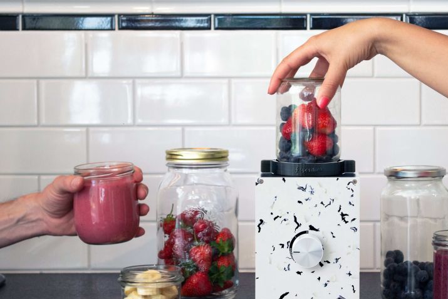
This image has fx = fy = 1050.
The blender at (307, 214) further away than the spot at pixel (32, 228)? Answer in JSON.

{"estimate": false}

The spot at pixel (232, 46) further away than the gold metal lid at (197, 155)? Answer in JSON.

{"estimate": true}

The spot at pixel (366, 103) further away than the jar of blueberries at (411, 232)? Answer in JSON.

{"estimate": true}

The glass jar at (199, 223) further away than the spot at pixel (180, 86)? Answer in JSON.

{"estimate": false}

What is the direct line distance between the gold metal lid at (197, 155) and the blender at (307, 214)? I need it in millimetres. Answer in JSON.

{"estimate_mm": 195}

